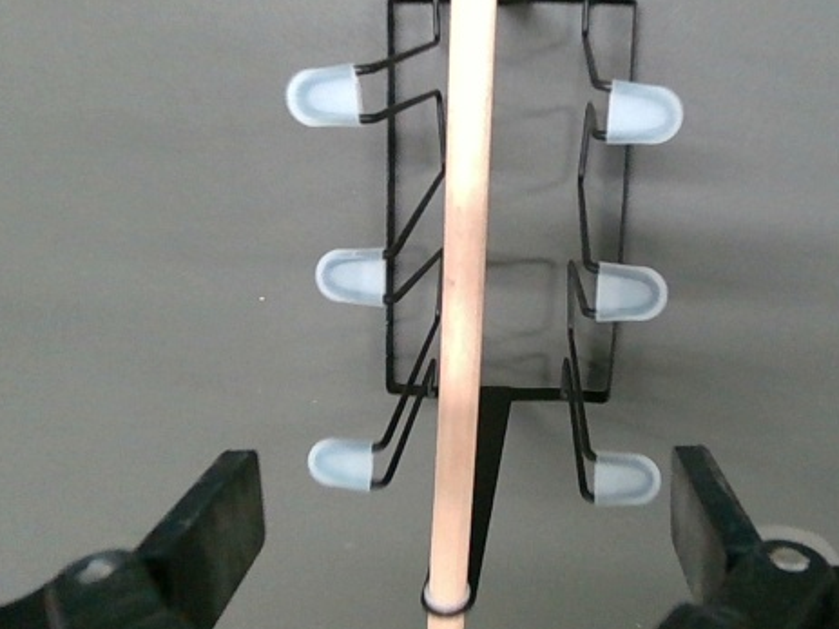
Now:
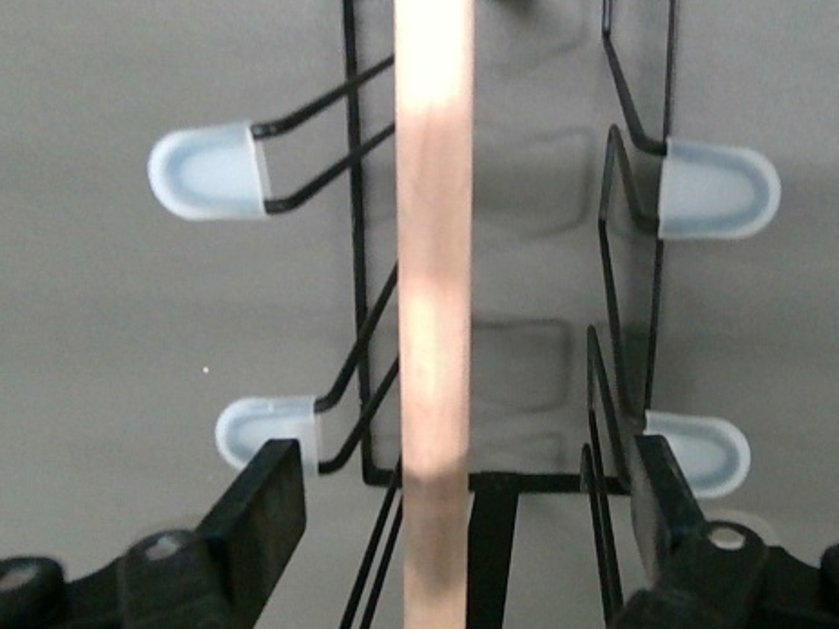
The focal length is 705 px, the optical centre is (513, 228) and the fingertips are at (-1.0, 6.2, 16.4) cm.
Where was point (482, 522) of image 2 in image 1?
[482, 429]
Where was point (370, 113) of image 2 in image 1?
[404, 90]
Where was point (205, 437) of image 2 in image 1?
[258, 355]
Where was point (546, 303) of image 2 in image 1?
[535, 245]
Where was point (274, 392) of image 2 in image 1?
[316, 318]
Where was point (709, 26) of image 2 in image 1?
[662, 31]
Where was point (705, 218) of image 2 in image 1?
[636, 130]
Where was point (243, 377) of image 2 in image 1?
[291, 305]
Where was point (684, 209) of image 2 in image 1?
[622, 128]
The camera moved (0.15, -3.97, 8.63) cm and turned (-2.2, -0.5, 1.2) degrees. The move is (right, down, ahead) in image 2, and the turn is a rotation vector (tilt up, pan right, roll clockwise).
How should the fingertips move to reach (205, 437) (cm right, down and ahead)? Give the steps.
Same point in image 1: (258, 355)
Lens distortion: small
With the camera's turn undone = (258, 355) rotated by (2.2, 0.5, -1.2) degrees = (269, 332)
Shift in y = 332 − 437 = -105 px
Pixels from centre = 332 − 228 = 104 px
Depth = (focal length × move down − pixels from centre × move ahead) / shift = (705 × (-3.97) − 104 × 8.63) / (-105) = (-2798.85 − 897.52) / (-105) = -3696.37 / (-105) = 35.2 cm
Right of the camera = (x − centre x) × depth / focal length = (205 − 513) × 35.2 / 705 = -15.4 cm
Down from the camera = (y − centre y) × depth / focal length = (437 − 228) × 35.2 / 705 = 10.4 cm
Offset = (right, down, depth) − fingertips = (-15.4, 10.4, 35.2) − (-1.0, 6.2, 16.4) = (-14.4, 4.2, 18.8) cm
Between the fingers? no
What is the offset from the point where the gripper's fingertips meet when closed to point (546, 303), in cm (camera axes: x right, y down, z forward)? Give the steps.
Same point in image 1: (535, 245)
Lens distortion: small
With the camera's turn undone = (535, 245) rotated by (2.2, 0.5, -1.2) degrees = (541, 217)
Shift in y = 217 − 303 = -86 px
Pixels from centre = 217 − 228 = -11 px
Depth = (focal length × move down − pixels from centre × move ahead) / shift = (705 × (-3.97) − (-11) × 8.63) / (-86) = (-2798.85 − (-94.93)) / (-86) = -2703.92 / (-86) = 31.4 cm
Right of the camera = (x − centre x) × depth / focal length = (546 − 513) × 31.4 / 705 = 1.5 cm
Down from the camera = (y − centre y) × depth / focal length = (303 − 228) × 31.4 / 705 = 3.3 cm
Offset = (right, down, depth) − fingertips = (1.5, 3.3, 31.4) − (-1.0, 6.2, 16.4) = (2.5, -2.9, 15.0) cm
Between the fingers? no
